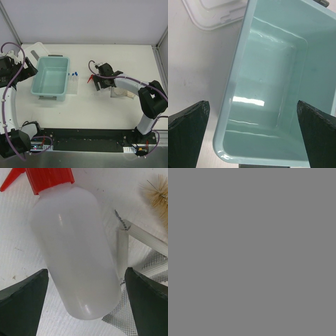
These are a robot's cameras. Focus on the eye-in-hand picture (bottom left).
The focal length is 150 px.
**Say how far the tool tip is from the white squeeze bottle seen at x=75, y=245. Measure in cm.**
4.2 centimetres

